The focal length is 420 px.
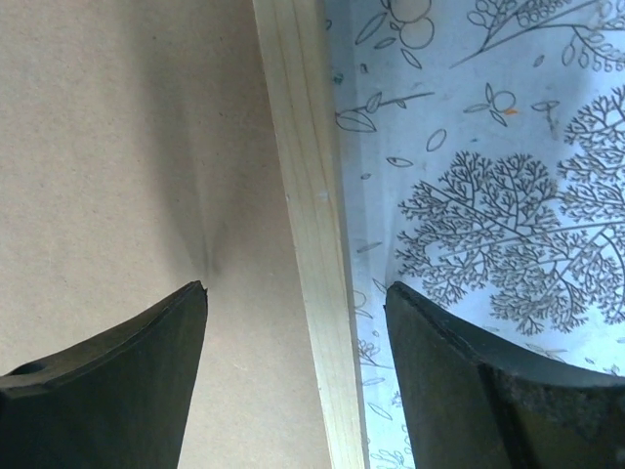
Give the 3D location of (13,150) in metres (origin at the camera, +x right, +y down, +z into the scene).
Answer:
(-0.106, -0.029, 0.144)

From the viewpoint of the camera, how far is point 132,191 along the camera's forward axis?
14.6cm

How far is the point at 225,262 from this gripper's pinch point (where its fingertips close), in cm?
2.9

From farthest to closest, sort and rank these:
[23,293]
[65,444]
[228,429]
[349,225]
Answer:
[228,429] > [23,293] > [349,225] > [65,444]

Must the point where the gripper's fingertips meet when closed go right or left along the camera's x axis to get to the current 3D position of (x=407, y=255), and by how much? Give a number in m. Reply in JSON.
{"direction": "right", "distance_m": 0.039}

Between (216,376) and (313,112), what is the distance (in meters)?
0.124

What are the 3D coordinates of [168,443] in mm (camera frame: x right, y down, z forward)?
(-37, 54, 106)

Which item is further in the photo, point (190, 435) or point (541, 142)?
point (190, 435)

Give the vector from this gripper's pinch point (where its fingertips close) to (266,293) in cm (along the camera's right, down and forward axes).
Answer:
(-1.1, 0.2, 1.0)

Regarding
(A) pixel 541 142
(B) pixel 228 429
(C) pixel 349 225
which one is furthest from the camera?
(B) pixel 228 429

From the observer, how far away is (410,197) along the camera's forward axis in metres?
0.136

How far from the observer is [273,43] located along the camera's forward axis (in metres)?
0.114

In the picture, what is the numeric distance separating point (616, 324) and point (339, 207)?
0.104m

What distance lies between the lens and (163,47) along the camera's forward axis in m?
0.122

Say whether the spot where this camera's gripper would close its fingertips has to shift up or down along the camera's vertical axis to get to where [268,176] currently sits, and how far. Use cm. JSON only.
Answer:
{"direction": "up", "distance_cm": 3.9}

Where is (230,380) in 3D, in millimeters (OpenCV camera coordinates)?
(-36, 64, 184)

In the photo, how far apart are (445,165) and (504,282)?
48 mm

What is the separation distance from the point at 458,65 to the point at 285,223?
7.0 centimetres

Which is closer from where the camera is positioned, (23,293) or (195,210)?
(195,210)

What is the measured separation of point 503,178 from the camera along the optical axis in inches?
5.04

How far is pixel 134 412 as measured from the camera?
0.084 m

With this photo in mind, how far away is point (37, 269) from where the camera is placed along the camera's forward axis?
0.169 meters

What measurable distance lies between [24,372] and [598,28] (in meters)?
0.146

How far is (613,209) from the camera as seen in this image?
127 mm

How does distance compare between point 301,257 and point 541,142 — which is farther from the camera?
point 301,257

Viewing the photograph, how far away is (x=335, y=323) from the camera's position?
0.512ft

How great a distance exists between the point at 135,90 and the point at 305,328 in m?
0.103
